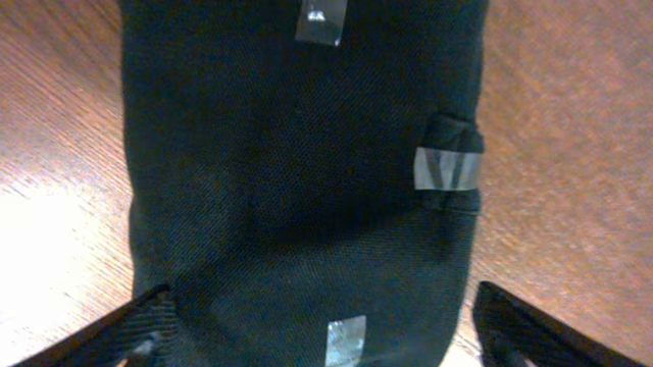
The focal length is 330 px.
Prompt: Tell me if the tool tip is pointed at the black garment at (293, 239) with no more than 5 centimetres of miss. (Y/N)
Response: Y

